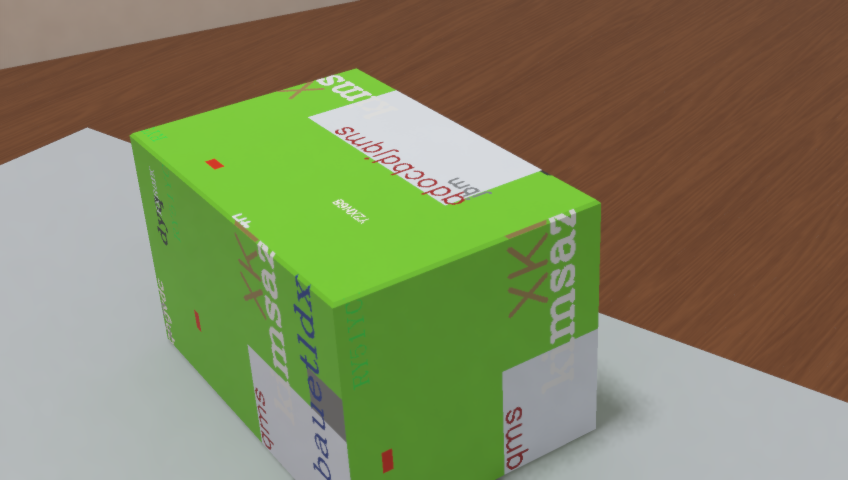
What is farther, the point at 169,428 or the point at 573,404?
the point at 169,428

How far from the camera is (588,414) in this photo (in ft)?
1.060

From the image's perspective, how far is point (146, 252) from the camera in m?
0.425

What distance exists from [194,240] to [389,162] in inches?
2.20

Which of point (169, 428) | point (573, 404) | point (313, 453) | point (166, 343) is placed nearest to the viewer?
point (313, 453)

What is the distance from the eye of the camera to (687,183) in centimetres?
248.8

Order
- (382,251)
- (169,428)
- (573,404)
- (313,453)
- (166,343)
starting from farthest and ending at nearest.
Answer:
(166,343), (169,428), (573,404), (313,453), (382,251)

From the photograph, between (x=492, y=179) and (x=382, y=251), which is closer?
(x=382, y=251)

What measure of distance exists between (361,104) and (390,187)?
0.177 feet

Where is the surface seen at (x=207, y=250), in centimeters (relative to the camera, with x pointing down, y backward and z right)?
(0.3, -31.6, -5.6)

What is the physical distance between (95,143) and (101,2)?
294.2 cm

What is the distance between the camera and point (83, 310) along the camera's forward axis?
394 millimetres

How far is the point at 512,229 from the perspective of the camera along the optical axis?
283 mm

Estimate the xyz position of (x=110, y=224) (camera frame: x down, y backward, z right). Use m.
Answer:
(-0.006, -0.444, -0.114)

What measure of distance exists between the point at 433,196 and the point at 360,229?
0.075ft

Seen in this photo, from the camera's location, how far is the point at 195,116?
1.146 ft

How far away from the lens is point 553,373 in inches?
12.13

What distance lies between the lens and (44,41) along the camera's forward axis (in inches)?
128.89

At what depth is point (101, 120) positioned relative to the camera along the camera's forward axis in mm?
2924

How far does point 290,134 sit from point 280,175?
0.025m

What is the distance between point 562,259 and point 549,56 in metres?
2.897

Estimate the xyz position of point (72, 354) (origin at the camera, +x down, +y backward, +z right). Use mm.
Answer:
(35, -372, -107)

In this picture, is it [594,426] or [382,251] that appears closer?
[382,251]
